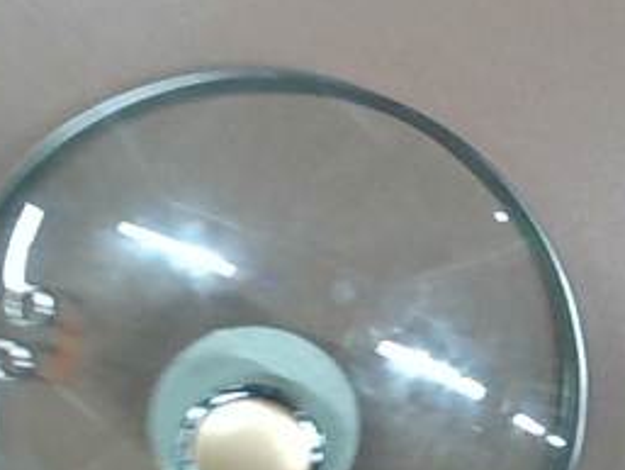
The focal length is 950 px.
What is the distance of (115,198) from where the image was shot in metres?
0.344

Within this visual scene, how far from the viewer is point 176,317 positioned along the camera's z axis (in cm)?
35.0

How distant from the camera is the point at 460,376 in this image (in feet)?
1.160

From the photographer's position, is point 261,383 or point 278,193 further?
point 278,193

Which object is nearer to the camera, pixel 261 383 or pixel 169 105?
pixel 261 383

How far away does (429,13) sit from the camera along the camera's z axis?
0.338m

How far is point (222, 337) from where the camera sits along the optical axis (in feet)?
1.044

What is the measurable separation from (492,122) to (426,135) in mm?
24

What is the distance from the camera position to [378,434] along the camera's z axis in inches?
14.01

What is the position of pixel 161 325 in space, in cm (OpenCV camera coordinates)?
(-5.5, 3.3, 35.0)

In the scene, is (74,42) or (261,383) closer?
(261,383)

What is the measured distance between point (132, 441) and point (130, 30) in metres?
0.150

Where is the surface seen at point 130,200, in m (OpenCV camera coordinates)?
(-0.065, -0.012, 0.344)

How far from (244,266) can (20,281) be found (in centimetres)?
8.1

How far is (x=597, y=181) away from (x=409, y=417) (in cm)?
11.3

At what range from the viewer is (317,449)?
0.961 ft

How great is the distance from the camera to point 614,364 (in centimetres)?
35.5

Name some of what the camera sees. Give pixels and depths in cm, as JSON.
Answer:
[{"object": "lid", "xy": [380, 288], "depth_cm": 34.9}, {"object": "knob", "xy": [254, 446], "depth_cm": 28.9}]
